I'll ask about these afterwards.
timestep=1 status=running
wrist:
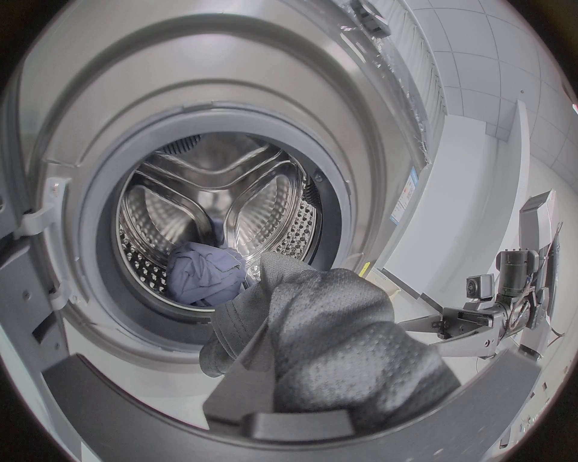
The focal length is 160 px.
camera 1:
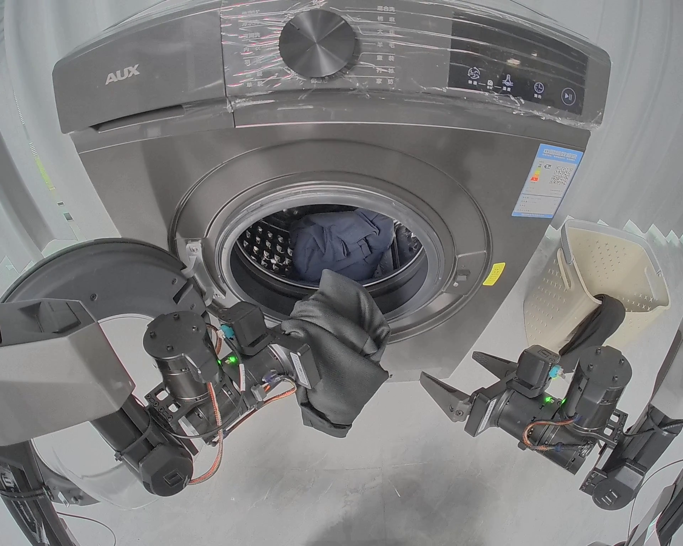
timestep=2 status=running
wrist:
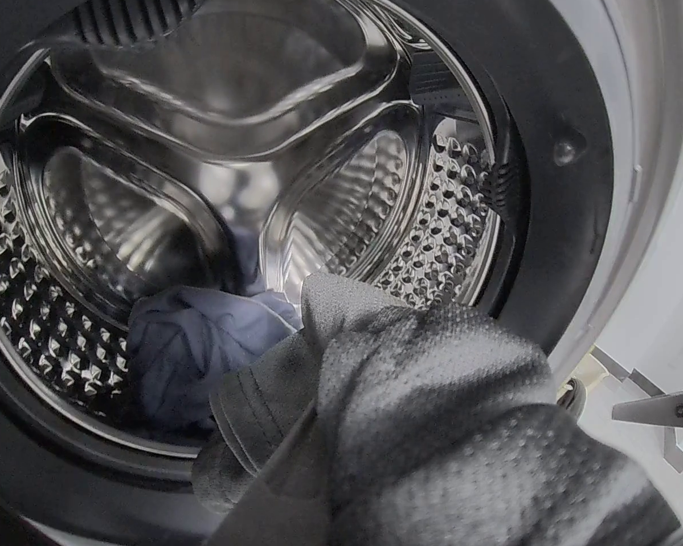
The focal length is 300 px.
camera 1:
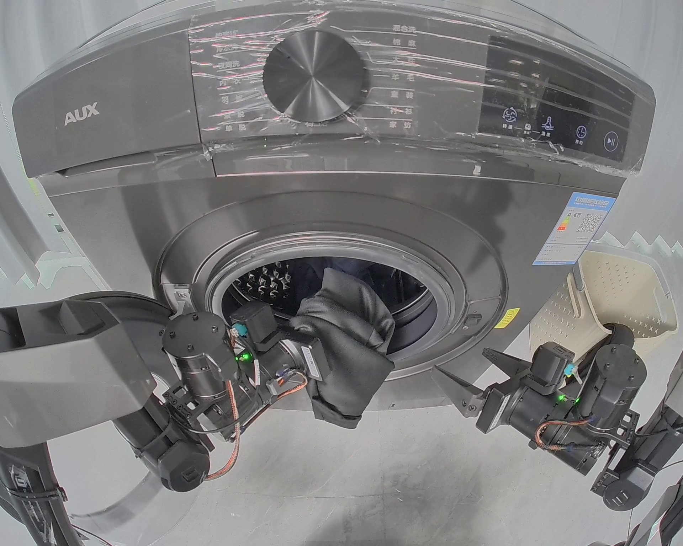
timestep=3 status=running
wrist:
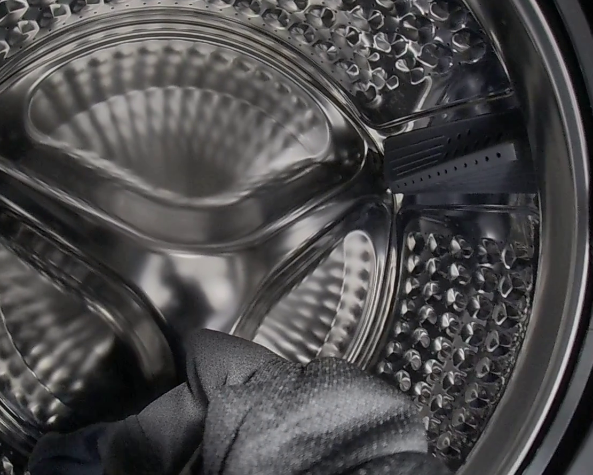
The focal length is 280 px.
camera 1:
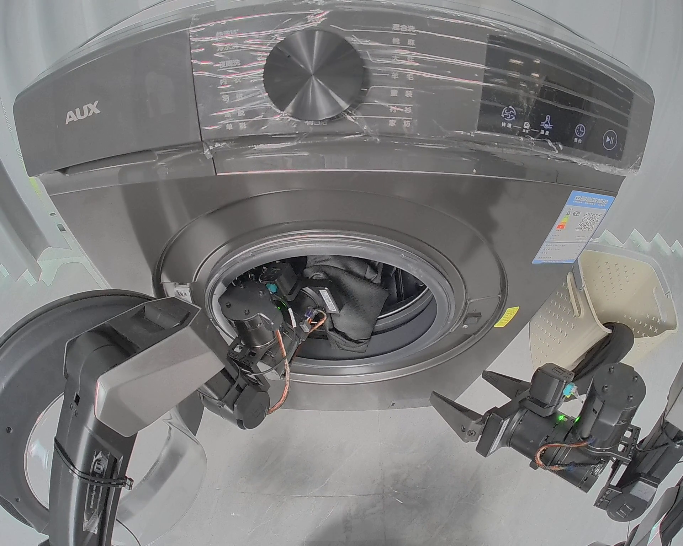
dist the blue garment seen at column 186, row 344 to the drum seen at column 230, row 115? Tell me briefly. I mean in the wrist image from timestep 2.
Close to 0.224 m.
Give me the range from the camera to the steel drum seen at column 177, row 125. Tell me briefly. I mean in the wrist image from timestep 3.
Roughly 0.220 m.
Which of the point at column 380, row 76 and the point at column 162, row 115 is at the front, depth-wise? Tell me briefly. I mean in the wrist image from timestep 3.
Should be the point at column 162, row 115.
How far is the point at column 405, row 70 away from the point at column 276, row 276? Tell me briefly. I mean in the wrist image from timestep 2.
Best guess: 0.317 m.
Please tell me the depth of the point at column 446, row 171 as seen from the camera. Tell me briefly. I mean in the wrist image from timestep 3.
0.231 m from the camera.
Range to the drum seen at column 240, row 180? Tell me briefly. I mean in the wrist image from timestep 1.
About 0.379 m from the camera.
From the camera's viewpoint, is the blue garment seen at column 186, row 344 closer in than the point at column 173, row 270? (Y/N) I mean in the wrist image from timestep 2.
Y
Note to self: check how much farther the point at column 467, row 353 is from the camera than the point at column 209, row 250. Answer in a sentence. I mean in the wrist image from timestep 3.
My estimate is 0.038 m.
